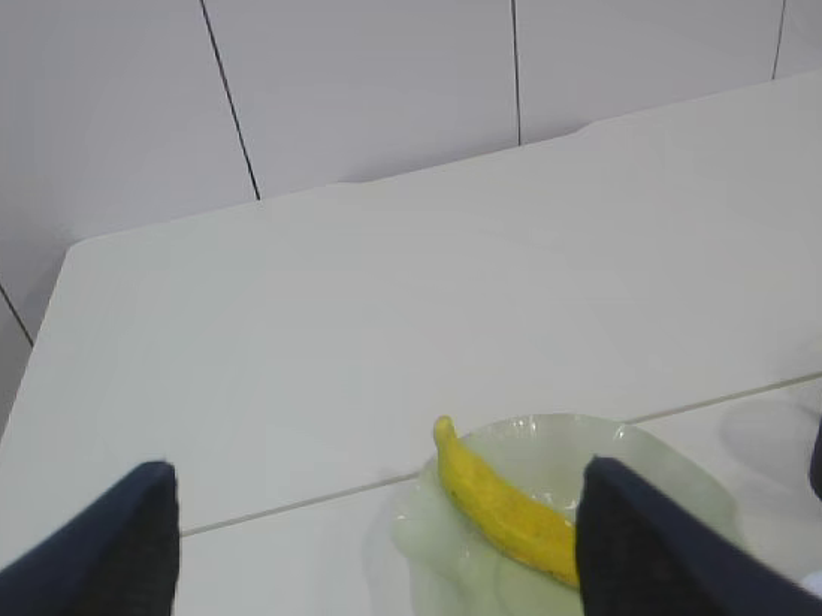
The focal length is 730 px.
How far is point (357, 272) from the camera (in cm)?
88.8
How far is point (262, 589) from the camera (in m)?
0.545
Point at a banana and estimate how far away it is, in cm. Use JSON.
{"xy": [516, 522], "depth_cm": 51.1}
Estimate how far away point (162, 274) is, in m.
0.971
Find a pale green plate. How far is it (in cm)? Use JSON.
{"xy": [473, 592], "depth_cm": 50.5}
